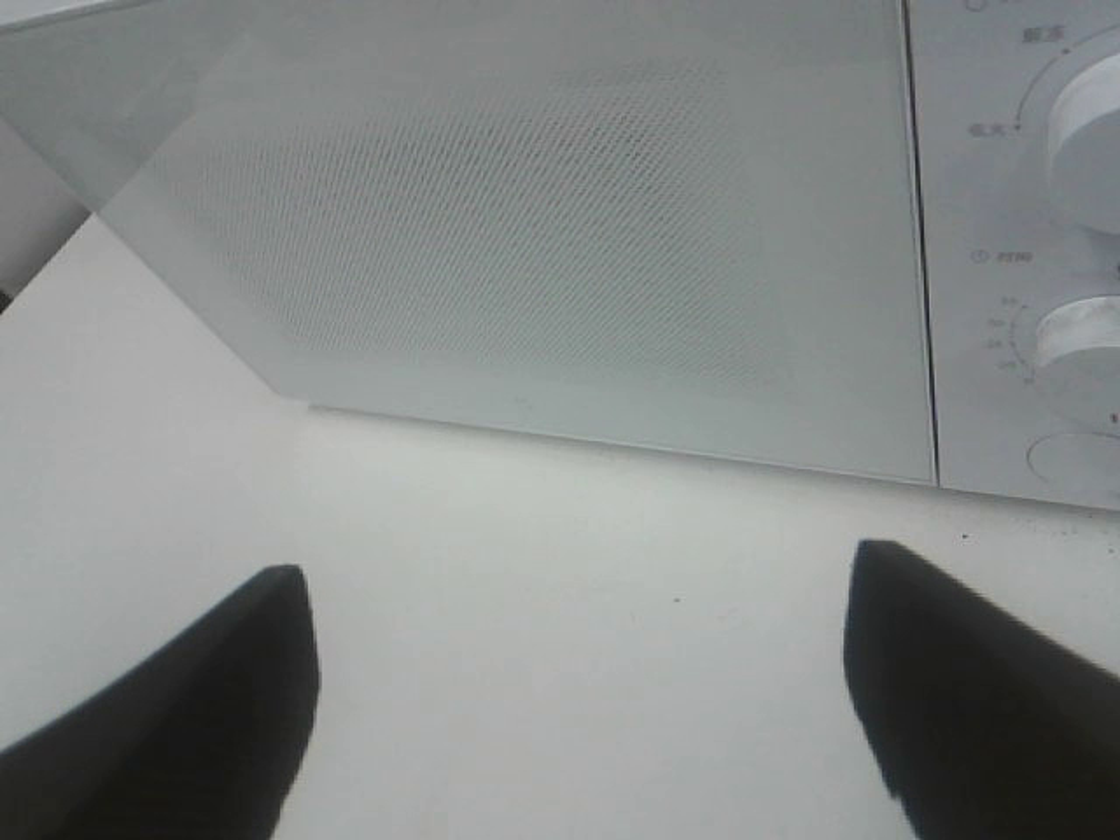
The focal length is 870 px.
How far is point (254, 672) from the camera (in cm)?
10.0
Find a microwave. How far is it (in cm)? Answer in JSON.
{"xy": [767, 231], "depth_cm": 24.4}
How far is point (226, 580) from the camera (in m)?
0.443
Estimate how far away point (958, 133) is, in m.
0.199
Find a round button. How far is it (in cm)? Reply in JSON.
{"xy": [1082, 140], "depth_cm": 18.3}
